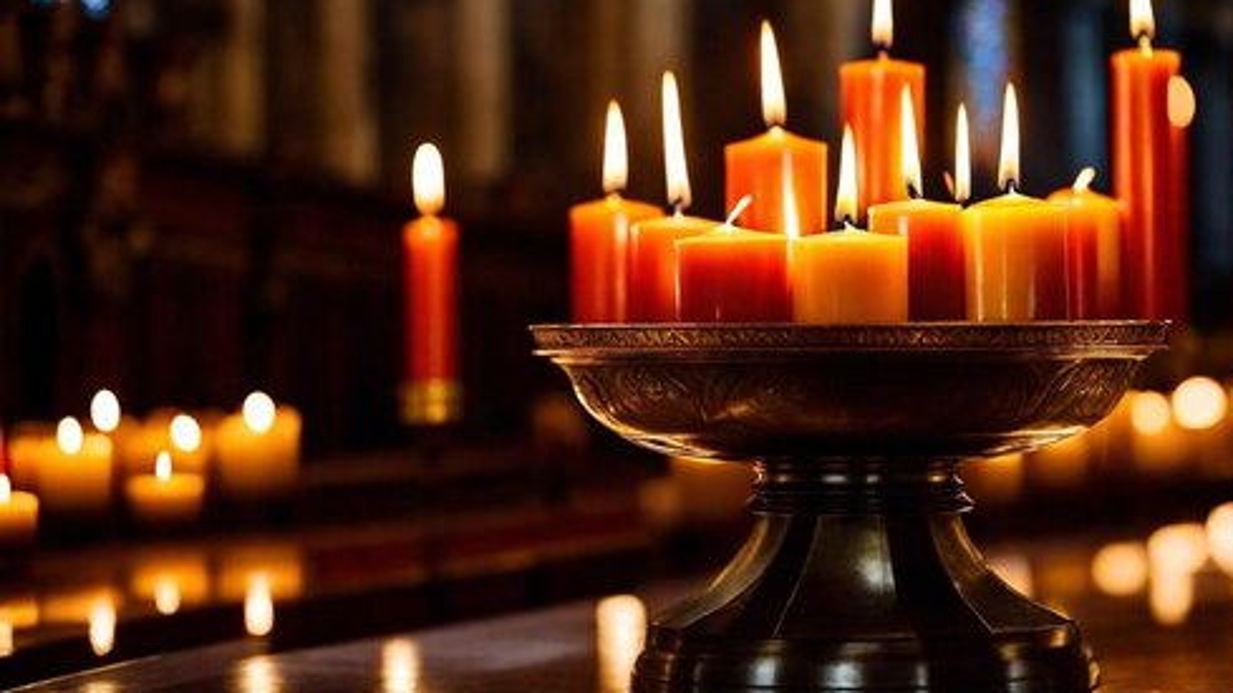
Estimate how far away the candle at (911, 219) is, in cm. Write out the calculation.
Edge pixels: (903, 88), (959, 320)
True span ~ 21.3 cm
Apparent span = sqrt((959 - 903)**2 + (320 - 88)**2) = 239 px
Focal length ~ 2670 px
Depth = focal length * true span / apparent span = 2670 * 21.3 / 239 = 238.0 cm
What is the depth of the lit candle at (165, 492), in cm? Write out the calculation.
Edge pixels: (124, 488), (206, 488)
True span ~ 12.2 cm
Apparent span = 206 - 124 = 82 px
Depth = focal length * true span / apparent span = 2670 * 12.2 / 82 = 397.2 cm
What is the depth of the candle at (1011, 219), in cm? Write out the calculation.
Edge pixels: (1011, 82), (1018, 322)
True span ~ 21.2 cm
Apparent span = sqrt((1018 - 1011)**2 + (322 - 82)**2) = 240 px
Depth = focal length * true span / apparent span = 2670 * 21.2 / 240 = 235.8 cm
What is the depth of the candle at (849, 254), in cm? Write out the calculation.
Edge pixels: (848, 127), (847, 326)
True span ~ 16.7 cm
Apparent span = sqrt((848 - 847)**2 + (326 - 127)**2) = 199 px
Depth = focal length * true span / apparent span = 2670 * 16.7 / 199 = 224.1 cm
